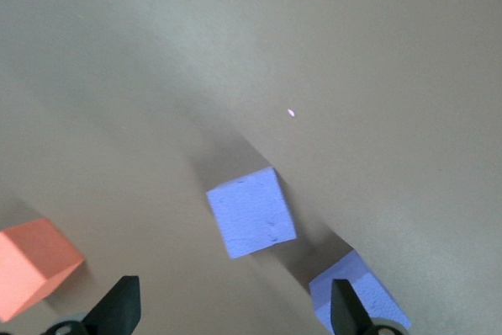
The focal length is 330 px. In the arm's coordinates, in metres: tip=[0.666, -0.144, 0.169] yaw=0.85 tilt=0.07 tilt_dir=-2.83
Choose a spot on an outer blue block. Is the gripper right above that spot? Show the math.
Outer blue block: pixel (249, 206)
Going straight down, the gripper lands at: (251, 239)
Error right in the image ≈ -0.002 m
Error up in the image ≈ 0.028 m
Image right, in the arm's axes = (cos(yaw), sin(yaw)) = (cos(0.85), sin(0.85)) = (0.660, 0.751)
Image up, in the arm's axes = (-sin(yaw), cos(yaw)) = (-0.751, 0.660)
Move = error right × image right + error up × image up = -0.002 × (0.660, 0.751) + 0.028 × (-0.751, 0.660) = (-0.022, 0.017) m
New position = tip + move = (0.666, -0.144) + (-0.022, 0.017) = (0.644, -0.127) m
Distance to move = √((-0.022)² + 0.017²) = 0.028 m
Lined up (within 0.02 m)? 0.028 ≥ 0.02, so no
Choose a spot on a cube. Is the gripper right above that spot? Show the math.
Cube: pixel (30, 257)
Going straight down, the gripper lands at: (251, 239)
Error right in the image ≈ -0.205 m
Error up in the image ≈ -0.019 m
Image right, in the arm's axes = (cos(yaw), sin(yaw)) = (cos(0.85), sin(0.85)) = (0.660, 0.751)
Image up, in the arm's axes = (-sin(yaw), cos(yaw)) = (-0.751, 0.660)
Move = error right × image right + error up × image up = -0.205 × (0.660, 0.751) + (-0.019) × (-0.751, 0.660) = (-0.121, -0.166) m
New position = tip + move = (0.666, -0.144) + (-0.121, -0.166) = (0.545, -0.310) m
Distance to move = √((-0.121)² + (-0.166)²) = 0.205 m
Lined up (within 0.02 m)? 0.205 ≥ 0.02, so no
